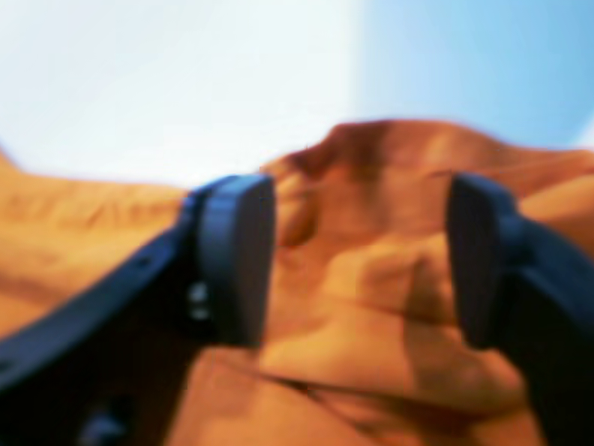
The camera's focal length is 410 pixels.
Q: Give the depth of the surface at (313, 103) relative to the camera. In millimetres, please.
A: The distance from the camera to the surface at (313, 103) is 191 millimetres.
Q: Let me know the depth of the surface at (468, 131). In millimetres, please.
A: The surface at (468, 131) sits 143 millimetres from the camera.
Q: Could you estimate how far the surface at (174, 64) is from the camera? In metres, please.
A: In camera coordinates, the surface at (174, 64) has a depth of 0.21 metres.
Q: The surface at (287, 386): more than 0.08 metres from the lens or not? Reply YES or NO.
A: YES
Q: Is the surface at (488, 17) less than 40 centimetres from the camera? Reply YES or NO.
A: YES
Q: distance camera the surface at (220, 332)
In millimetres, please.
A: The surface at (220, 332) is at a depth of 94 millimetres.
